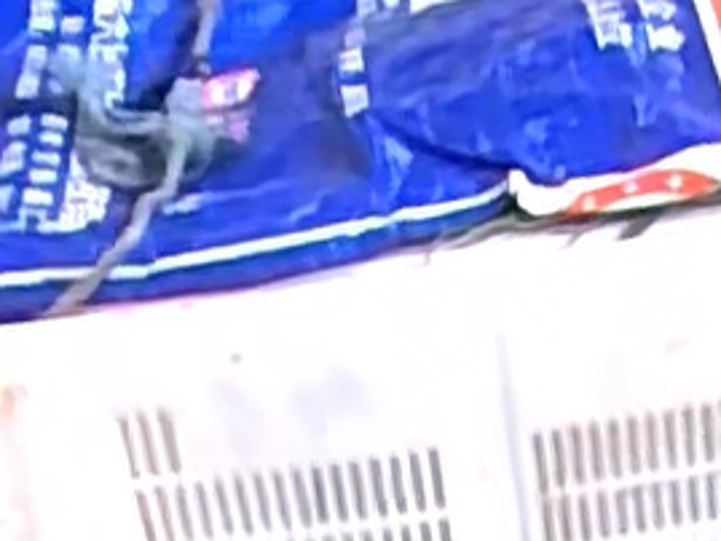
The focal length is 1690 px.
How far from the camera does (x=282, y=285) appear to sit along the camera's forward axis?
91.3cm

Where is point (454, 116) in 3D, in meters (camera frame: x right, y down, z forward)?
(0.052, -0.085, 0.931)

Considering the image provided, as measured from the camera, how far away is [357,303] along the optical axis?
0.907m

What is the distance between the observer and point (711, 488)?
0.951 meters

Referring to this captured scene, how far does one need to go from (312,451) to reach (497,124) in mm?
207

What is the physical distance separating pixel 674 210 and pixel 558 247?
65 mm

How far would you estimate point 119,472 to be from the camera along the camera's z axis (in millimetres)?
968

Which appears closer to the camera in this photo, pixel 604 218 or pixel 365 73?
pixel 604 218

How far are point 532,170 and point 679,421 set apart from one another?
6.42 inches

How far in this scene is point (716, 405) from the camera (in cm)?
92.1

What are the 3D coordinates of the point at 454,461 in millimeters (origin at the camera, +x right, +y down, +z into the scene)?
(52, 107, 943)

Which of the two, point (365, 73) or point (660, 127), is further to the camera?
point (365, 73)

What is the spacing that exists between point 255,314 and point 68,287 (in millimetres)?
106

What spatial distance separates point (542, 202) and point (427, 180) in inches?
2.52

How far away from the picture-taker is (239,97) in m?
1.129

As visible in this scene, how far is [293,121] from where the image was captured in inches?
39.10

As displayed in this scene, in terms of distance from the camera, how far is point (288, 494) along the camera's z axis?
3.155ft

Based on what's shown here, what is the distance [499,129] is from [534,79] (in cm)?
3.5

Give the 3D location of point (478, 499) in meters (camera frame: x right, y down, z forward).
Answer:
(0.066, 0.129, 0.954)

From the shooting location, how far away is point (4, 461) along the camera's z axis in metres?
0.969
